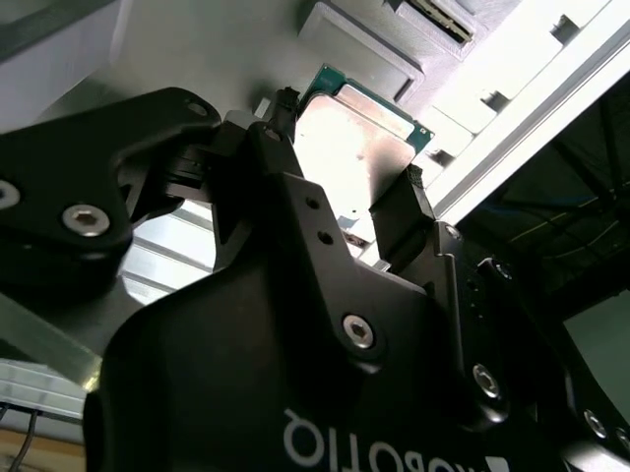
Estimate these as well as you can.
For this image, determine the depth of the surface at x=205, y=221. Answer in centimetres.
approx. 24.9cm
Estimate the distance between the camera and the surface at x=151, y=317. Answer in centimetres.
approx. 6.2cm
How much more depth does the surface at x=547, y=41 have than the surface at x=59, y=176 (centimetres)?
approx. 11.6cm
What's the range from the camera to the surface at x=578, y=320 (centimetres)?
approx. 115.4cm
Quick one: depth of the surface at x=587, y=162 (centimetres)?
approx. 116.8cm
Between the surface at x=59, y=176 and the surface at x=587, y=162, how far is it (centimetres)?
approx. 142.1cm
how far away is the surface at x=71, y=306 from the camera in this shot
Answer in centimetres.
approx. 6.3cm
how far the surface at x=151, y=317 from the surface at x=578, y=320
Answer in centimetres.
approx. 138.8cm
